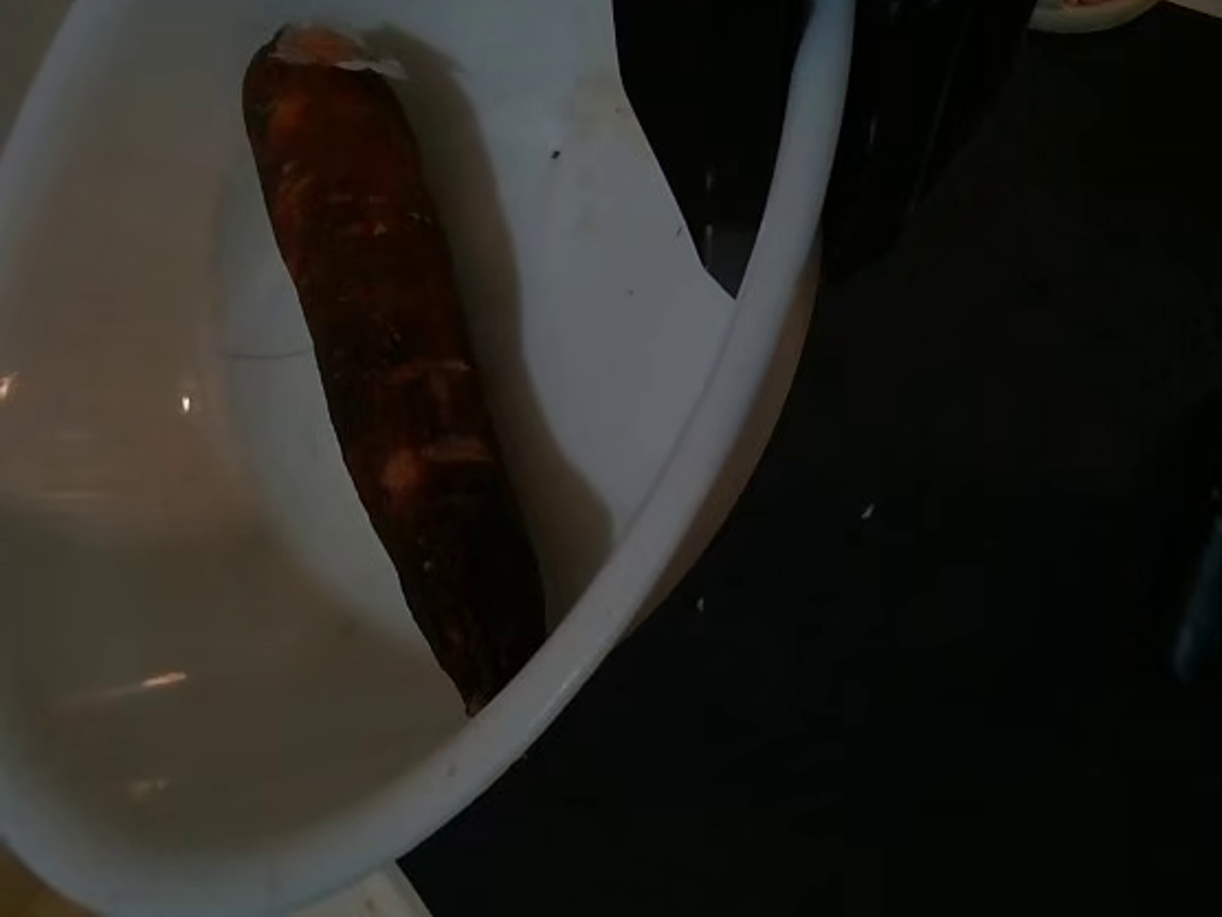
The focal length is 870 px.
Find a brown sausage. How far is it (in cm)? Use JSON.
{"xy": [396, 368], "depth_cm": 12.7}
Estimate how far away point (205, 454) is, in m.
0.171
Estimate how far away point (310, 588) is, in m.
0.154
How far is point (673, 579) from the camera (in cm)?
7.7
